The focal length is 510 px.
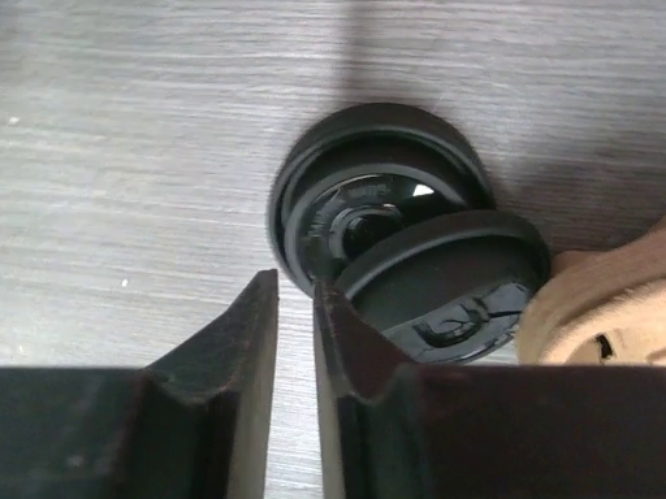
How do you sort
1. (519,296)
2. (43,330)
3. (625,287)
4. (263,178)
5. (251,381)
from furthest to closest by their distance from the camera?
(43,330), (263,178), (519,296), (625,287), (251,381)

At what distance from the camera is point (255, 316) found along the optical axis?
4.12 inches

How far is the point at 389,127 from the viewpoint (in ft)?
0.59

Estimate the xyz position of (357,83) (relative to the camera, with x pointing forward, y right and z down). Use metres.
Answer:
(0.194, 0.009, -0.064)

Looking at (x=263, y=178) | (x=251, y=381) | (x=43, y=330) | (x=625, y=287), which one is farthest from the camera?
(x=43, y=330)

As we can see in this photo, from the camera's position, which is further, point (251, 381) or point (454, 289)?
point (454, 289)

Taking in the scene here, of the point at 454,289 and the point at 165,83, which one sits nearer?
the point at 454,289

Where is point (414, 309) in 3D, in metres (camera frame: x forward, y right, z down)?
(0.177, 0.027, 0.020)

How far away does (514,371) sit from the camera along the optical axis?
0.04 metres

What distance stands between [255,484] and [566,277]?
0.446 ft

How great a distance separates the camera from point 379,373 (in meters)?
0.08

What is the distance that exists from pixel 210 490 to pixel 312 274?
0.487 ft

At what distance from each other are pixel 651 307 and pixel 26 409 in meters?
0.17

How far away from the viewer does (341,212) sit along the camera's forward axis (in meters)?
0.19

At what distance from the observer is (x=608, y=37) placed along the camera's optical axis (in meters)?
0.18

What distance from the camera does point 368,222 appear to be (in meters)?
0.19

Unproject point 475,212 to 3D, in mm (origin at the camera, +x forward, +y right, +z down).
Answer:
(179, 49, -13)

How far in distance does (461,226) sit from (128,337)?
7.56 inches

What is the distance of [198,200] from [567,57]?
0.16 m

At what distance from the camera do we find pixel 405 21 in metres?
0.18

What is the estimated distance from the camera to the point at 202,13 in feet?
0.61

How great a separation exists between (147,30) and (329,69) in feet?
0.24

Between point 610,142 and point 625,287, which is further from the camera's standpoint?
point 610,142
